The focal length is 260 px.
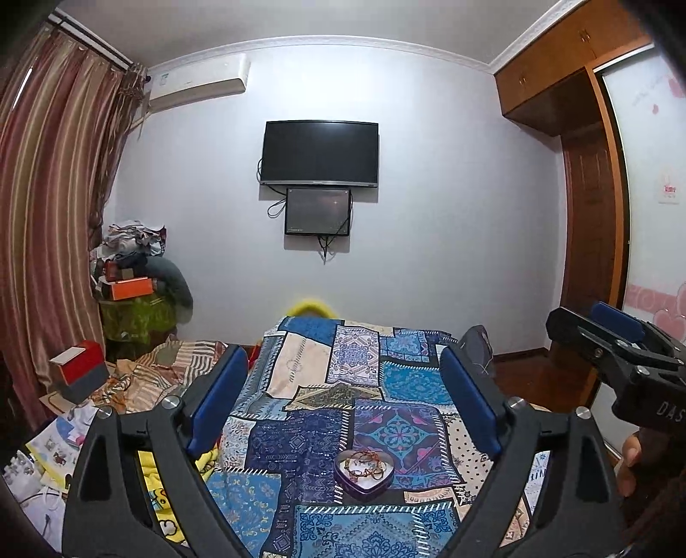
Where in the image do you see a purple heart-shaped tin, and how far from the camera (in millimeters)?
[363, 469], 343 millimeters

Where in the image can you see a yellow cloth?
[159,485]

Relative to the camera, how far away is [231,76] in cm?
132.0

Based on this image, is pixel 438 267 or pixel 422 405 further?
pixel 438 267

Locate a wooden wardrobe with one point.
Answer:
[591,224]

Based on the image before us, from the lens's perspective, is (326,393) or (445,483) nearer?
(445,483)

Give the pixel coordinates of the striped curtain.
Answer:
(46,239)

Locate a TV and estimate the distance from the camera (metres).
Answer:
(320,152), 1.514 metres

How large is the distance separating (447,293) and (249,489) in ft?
5.566

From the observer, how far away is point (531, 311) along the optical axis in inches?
71.89

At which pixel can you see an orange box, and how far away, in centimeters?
(131,287), 116.7 centimeters

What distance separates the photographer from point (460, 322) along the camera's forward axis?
1.796 m

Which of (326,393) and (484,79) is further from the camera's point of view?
(484,79)

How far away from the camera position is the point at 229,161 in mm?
1554

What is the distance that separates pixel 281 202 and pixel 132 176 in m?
1.355

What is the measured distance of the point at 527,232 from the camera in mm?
1719

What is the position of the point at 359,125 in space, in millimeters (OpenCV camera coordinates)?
(98, -972, 1499)

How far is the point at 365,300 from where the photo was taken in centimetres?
173.7

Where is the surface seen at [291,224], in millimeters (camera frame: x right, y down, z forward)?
(-320, -320, 1567)

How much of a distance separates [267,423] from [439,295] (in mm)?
1516

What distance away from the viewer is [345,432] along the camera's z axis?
460mm

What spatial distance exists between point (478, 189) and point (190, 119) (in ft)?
7.271

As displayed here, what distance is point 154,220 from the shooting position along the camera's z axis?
5.140 feet
